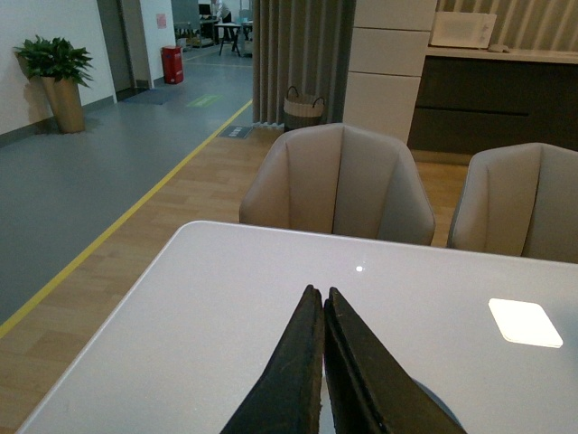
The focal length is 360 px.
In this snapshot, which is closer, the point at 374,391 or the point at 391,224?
the point at 374,391

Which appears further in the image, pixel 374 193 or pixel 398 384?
pixel 374 193

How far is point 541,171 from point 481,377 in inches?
21.97

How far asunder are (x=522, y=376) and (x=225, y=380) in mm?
407

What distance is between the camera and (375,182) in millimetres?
854

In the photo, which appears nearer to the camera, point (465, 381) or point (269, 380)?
point (269, 380)

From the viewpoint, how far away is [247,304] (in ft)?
2.021

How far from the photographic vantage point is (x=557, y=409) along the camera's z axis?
1.474 ft

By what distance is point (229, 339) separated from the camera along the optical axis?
547 millimetres

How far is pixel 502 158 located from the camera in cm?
81.1

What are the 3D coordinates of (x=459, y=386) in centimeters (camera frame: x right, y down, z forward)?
(22.8, 21.9, 47.7)

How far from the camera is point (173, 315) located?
58.6cm

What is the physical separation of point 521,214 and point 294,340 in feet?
3.081

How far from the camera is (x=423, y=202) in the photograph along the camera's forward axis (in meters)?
0.812

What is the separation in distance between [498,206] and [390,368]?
900mm

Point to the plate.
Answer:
[439,400]

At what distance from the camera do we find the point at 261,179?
0.875 m

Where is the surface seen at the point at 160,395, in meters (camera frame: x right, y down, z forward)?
(-0.166, 0.224, 0.463)
